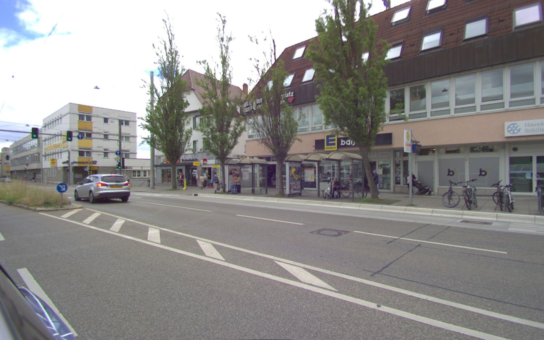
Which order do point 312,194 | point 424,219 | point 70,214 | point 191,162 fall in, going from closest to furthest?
point 424,219 < point 70,214 < point 312,194 < point 191,162

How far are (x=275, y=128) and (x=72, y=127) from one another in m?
50.8

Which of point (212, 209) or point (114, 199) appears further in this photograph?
point (114, 199)

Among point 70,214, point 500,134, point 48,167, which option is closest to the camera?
point 70,214

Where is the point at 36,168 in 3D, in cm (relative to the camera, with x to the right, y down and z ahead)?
(-6046, -23, 7400)

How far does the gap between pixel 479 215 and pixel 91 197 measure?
55.8 ft

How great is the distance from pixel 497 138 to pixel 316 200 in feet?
33.4

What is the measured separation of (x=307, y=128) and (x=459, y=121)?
1077 cm

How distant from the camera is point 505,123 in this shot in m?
14.9

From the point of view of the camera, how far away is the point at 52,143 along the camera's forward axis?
204 ft

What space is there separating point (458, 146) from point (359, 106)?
8.31 meters

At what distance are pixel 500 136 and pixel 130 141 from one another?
205 ft

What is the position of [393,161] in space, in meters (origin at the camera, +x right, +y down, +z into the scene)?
(9.08, -0.56, 20.45)

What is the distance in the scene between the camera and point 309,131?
23396 millimetres

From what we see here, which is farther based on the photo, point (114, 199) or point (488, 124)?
point (488, 124)

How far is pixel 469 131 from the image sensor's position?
16.1m

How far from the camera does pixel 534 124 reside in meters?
14.1

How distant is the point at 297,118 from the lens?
2425 cm

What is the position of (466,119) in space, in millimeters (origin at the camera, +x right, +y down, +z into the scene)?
(11343, -2718, 16110)

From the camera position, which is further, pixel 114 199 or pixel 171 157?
pixel 171 157

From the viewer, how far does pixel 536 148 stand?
1509 centimetres

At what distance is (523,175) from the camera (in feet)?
51.0

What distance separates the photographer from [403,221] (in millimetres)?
8941
